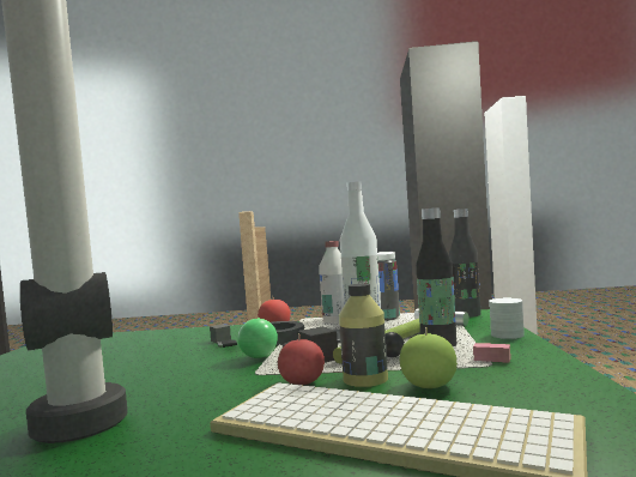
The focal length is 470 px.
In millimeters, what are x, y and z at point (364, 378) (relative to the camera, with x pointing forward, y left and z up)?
(613, -62, -185)

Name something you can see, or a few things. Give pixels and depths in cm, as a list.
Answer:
- bottle (331,283): 103.7 cm
- block (491,352): 67.2 cm
- ball (258,338): 76.3 cm

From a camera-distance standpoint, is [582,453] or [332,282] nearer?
[582,453]

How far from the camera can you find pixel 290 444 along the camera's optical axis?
1.489ft

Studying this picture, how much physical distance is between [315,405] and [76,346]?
11.00 inches

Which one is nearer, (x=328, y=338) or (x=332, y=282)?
(x=328, y=338)

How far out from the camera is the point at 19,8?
0.50 m

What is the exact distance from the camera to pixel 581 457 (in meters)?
0.37

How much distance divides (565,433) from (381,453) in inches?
6.42

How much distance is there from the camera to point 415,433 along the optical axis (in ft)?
1.40

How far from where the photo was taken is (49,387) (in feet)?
1.75

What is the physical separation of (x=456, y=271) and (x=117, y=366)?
68.9 centimetres

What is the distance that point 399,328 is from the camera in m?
0.83

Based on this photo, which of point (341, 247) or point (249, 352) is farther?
point (341, 247)

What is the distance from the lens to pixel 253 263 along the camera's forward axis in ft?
7.45

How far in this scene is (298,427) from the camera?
461 millimetres

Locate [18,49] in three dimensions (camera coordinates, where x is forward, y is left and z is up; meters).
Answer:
(0.505, 0.313, 0.197)

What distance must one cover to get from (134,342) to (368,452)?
0.74 metres
